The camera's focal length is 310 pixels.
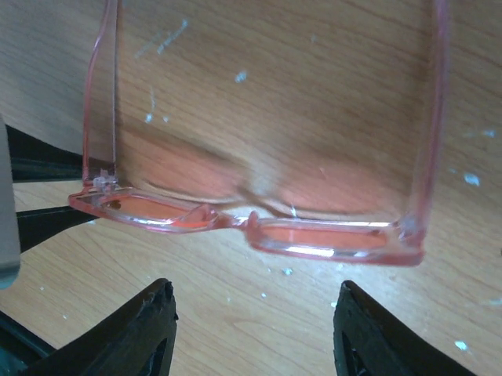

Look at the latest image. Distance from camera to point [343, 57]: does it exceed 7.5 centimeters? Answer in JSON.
{"result": true}
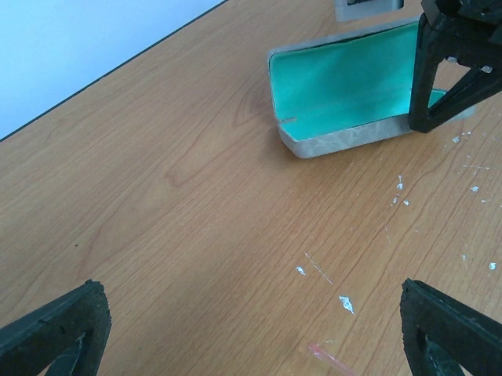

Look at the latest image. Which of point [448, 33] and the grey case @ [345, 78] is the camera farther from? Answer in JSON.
{"result": "grey case @ [345, 78]"}
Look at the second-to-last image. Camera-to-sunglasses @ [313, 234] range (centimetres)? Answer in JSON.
{"result_cm": 14.6}
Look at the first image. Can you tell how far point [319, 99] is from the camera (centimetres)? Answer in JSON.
{"result_cm": 12.9}
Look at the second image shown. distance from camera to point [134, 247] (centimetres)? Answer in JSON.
{"result_cm": 24.9}
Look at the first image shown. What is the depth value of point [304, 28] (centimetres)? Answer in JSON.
{"result_cm": 12.3}
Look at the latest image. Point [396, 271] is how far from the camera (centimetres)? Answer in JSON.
{"result_cm": 22.1}
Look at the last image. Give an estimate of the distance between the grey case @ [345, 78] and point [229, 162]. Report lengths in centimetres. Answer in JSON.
{"result_cm": 13.9}
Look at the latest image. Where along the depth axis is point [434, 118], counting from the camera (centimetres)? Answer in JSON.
{"result_cm": 22.8}
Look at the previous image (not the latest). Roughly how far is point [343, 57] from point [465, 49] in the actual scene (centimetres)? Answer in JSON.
{"result_cm": 4.2}
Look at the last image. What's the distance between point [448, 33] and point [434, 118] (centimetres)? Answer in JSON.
{"result_cm": 6.7}
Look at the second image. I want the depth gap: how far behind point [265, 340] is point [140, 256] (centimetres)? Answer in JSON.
{"result_cm": 4.2}
